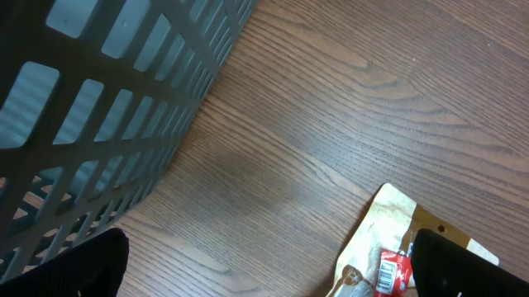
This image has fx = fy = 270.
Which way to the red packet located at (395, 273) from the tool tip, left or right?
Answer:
right
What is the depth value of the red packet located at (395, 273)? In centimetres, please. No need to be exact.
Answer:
28
